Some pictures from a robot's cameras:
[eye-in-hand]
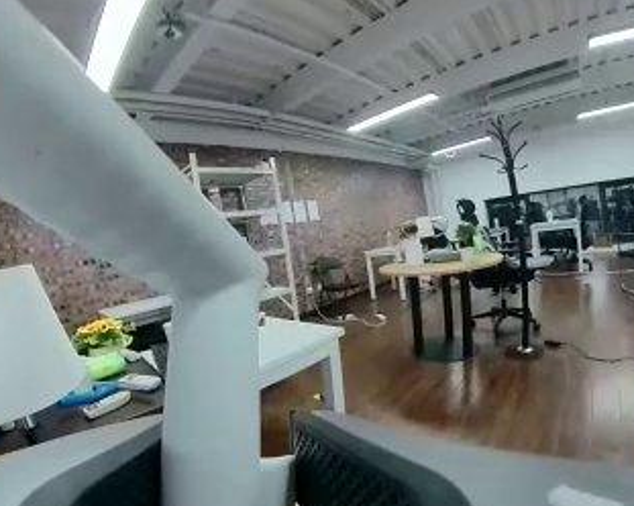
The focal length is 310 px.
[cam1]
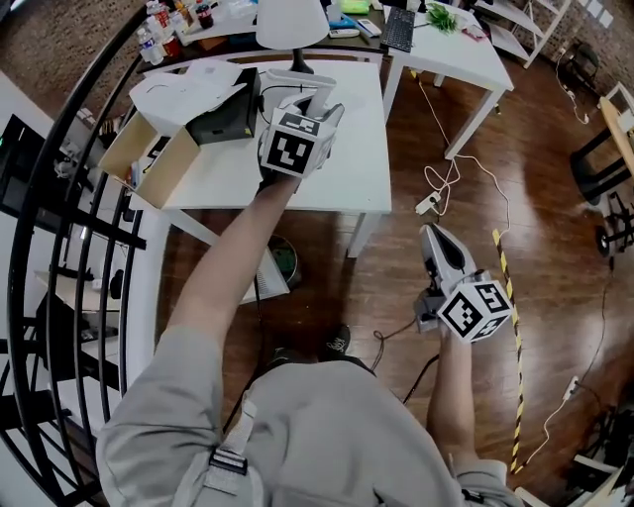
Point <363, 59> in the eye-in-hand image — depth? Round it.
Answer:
9 ft
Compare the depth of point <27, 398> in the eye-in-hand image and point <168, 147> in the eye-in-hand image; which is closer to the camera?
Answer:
point <27, 398> in the eye-in-hand image
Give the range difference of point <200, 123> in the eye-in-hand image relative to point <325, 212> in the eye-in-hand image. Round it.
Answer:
-5 ft
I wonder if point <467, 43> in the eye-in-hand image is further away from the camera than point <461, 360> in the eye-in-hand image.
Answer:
yes
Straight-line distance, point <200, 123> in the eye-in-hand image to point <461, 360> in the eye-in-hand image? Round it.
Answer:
12 ft
